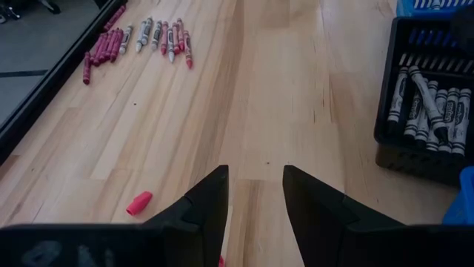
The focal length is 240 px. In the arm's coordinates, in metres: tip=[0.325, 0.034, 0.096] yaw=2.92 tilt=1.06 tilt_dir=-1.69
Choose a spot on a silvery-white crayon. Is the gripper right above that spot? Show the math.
Silvery-white crayon: at (461, 124)
Going straight down, the gripper lands at: (275, 243)
Error right in the picture ≈ 0.167 m
Error up in the picture ≈ 0.081 m
Picture right, in the arm's axes = (cos(yaw), sin(yaw)) = (cos(2.92), sin(2.92)) = (-0.976, 0.220)
Picture up, in the arm's axes = (-sin(yaw), cos(yaw)) = (-0.220, -0.976)
Move = error right × picture right + error up × picture up = 0.167 × (-0.976, 0.220) + 0.081 × (-0.220, -0.976) = (-0.181, -0.042) m
Goal = tip + move = (0.325, 0.034) + (-0.181, -0.042) = (0.144, -0.008) m
Distance to move = √((-0.181)² + (-0.042)²) = 0.186 m
Lined up (within 0.02 m)? 0.186 ≥ 0.02, so no
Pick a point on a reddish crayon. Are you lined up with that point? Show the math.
Reddish crayon: at (188, 53)
Going straight down, the gripper lands at: (275, 243)
Error right in the picture ≈ -0.098 m
Error up in the picture ≈ 0.260 m
Picture right, in the arm's axes = (cos(yaw), sin(yaw)) = (cos(2.92), sin(2.92)) = (-0.976, 0.220)
Picture up, in the arm's axes = (-sin(yaw), cos(yaw)) = (-0.220, -0.976)
Move = error right × picture right + error up × picture up = -0.098 × (-0.976, 0.220) + 0.260 × (-0.220, -0.976) = (0.038, -0.275) m
Goal = tip + move = (0.325, 0.034) + (0.038, -0.275) = (0.363, -0.241) m
Distance to move = √(0.038² + (-0.275)²) = 0.278 m
Lined up (within 0.02 m)? 0.278 ≥ 0.02, so no
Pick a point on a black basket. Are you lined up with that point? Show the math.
Black basket: at (402, 156)
Going straight down, the gripper lands at: (275, 243)
Error right in the picture ≈ 0.097 m
Error up in the picture ≈ 0.041 m
Picture right, in the arm's axes = (cos(yaw), sin(yaw)) = (cos(2.92), sin(2.92)) = (-0.976, 0.220)
Picture up, in the arm's axes = (-sin(yaw), cos(yaw)) = (-0.220, -0.976)
Move = error right × picture right + error up × picture up = 0.097 × (-0.976, 0.220) + 0.041 × (-0.220, -0.976) = (-0.104, -0.019) m
Goal = tip + move = (0.325, 0.034) + (-0.104, -0.019) = (0.221, 0.015) m
Distance to move = √((-0.104)² + (-0.019)²) = 0.106 m
Lined up (within 0.02 m)? 0.106 ≥ 0.02, so no
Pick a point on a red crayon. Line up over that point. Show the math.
Red crayon: at (165, 23)
Going straight down, the gripper lands at: (275, 243)
Error right in the picture ≈ -0.153 m
Error up in the picture ≈ 0.364 m
Picture right, in the arm's axes = (cos(yaw), sin(yaw)) = (cos(2.92), sin(2.92)) = (-0.976, 0.220)
Picture up, in the arm's axes = (-sin(yaw), cos(yaw)) = (-0.220, -0.976)
Move = error right × picture right + error up × picture up = -0.153 × (-0.976, 0.220) + 0.364 × (-0.220, -0.976) = (0.069, -0.389) m
Goal = tip + move = (0.325, 0.034) + (0.069, -0.389) = (0.394, -0.355) m
Distance to move = √(0.069² + (-0.389)²) = 0.395 m
Already lined up (within 0.02 m)? 0.395 ≥ 0.02, so no
